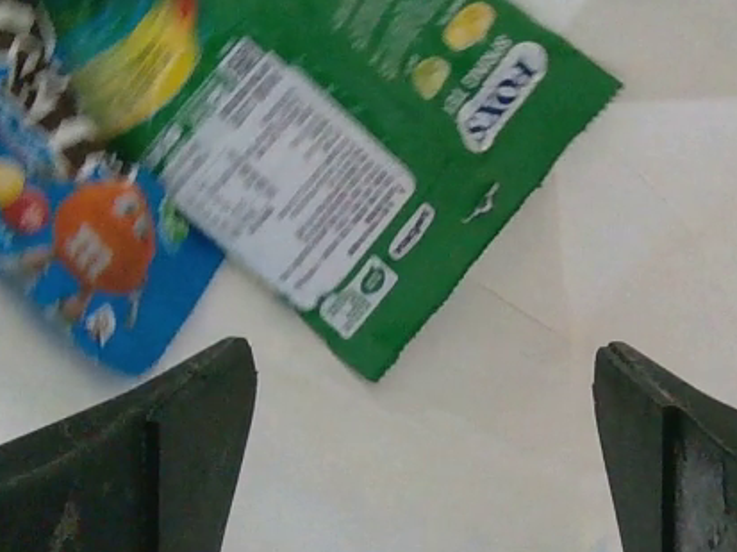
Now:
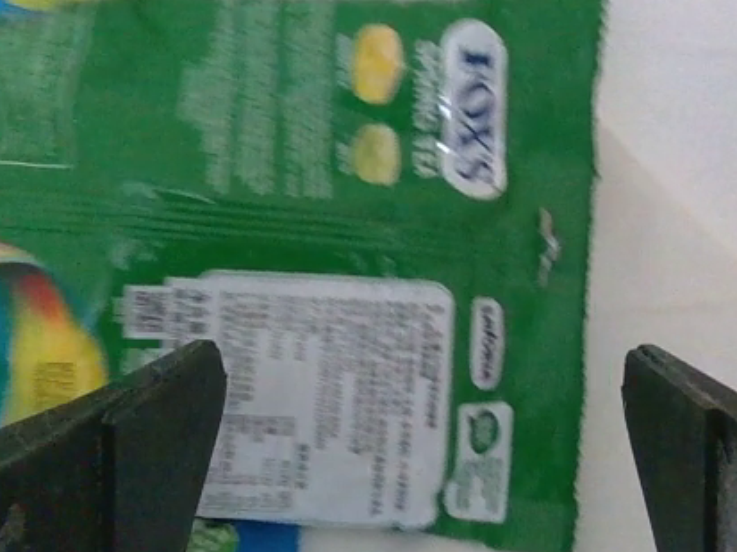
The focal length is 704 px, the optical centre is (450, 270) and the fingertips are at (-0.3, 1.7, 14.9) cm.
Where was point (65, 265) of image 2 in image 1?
out of view
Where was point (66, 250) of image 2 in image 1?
out of view
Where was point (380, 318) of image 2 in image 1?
[367, 170]
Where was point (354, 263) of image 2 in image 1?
[377, 128]
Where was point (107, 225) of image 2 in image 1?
out of view
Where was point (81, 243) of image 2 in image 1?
out of view
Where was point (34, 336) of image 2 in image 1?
[162, 23]
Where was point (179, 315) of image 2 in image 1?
[257, 77]
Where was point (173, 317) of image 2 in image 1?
[253, 75]
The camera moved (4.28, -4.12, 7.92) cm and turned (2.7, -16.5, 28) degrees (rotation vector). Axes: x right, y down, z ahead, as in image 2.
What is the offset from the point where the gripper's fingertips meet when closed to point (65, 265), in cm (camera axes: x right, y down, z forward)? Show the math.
In image 1: out of view, so can't triangulate
Estimated depth ≈ 15.6 cm
Right of the camera = (x - centre x) · depth / focal length = (65 - 450) · 15.6 / 704 = -8.5 cm
Down from the camera = (y - centre y) · depth / focal length = (265 - 270) · 15.6 / 704 = -0.1 cm
Offset = (right, down, depth) - fingertips = (-8.5, -0.1, 15.6) - (-0.3, 1.7, 14.9) = (-8.2, -1.8, 0.7) cm
Is that point where the fingertips would close? no
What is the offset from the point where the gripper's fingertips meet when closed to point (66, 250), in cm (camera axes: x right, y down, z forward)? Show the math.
In image 1: out of view, so can't triangulate
Estimated depth ≈ 15.6 cm
Right of the camera = (x - centre x) · depth / focal length = (66 - 450) · 15.6 / 704 = -8.5 cm
Down from the camera = (y - centre y) · depth / focal length = (250 - 270) · 15.6 / 704 = -0.4 cm
Offset = (right, down, depth) - fingertips = (-8.5, -0.4, 15.6) - (-0.3, 1.7, 14.9) = (-8.2, -2.1, 0.7) cm
Is that point where the fingertips would close? no
